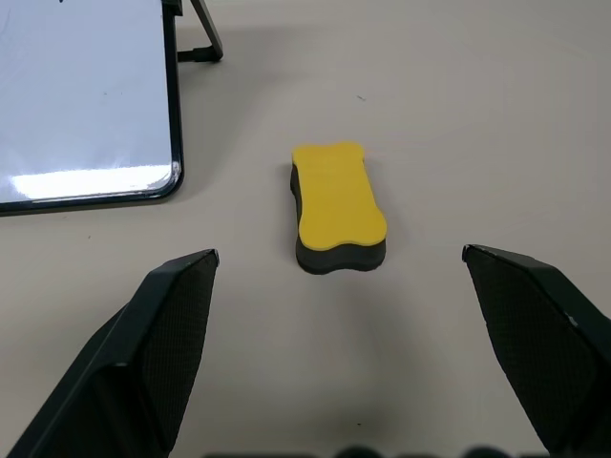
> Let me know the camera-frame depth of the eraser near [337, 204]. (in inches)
Looks like 6.4 in.
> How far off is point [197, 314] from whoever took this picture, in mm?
It's about 87 mm away.
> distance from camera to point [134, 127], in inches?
Somewhere near 7.4 in.
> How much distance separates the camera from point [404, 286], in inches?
6.1 in or so.
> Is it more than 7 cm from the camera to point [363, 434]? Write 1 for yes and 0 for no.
1
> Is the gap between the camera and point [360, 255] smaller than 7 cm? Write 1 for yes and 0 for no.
0
